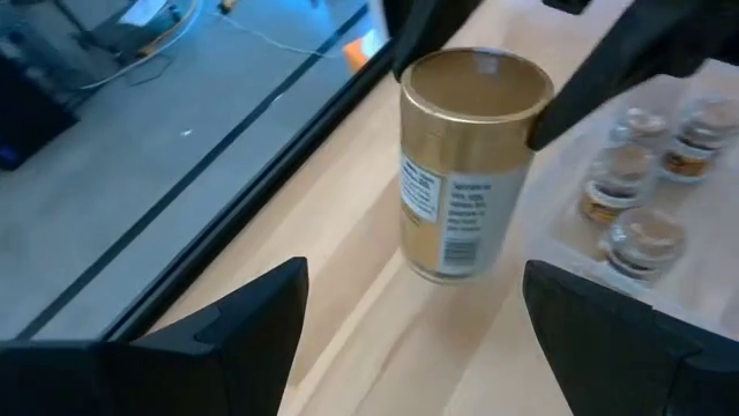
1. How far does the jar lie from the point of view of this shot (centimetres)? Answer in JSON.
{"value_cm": 14.1}
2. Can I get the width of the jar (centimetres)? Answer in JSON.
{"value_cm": 5.3}
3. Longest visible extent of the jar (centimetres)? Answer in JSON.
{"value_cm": 11.2}
